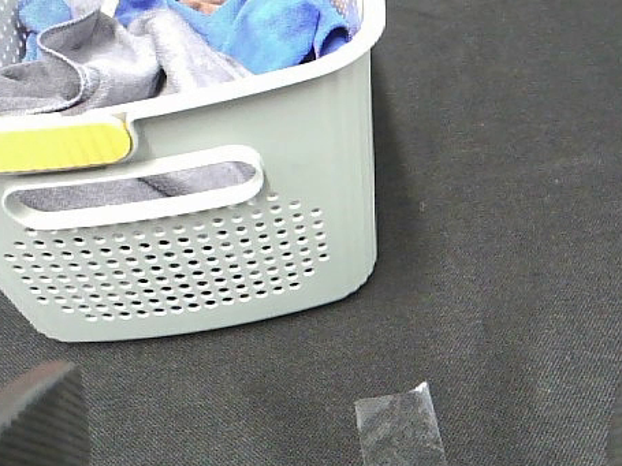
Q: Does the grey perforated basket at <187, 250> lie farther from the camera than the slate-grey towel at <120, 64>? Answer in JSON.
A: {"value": false}
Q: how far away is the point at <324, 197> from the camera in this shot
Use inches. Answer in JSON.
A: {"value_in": 14.1}
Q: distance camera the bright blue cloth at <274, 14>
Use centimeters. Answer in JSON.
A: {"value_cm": 50.9}
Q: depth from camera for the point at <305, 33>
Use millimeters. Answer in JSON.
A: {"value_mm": 512}
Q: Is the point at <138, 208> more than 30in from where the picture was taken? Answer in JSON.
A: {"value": false}
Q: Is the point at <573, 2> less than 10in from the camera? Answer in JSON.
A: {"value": false}
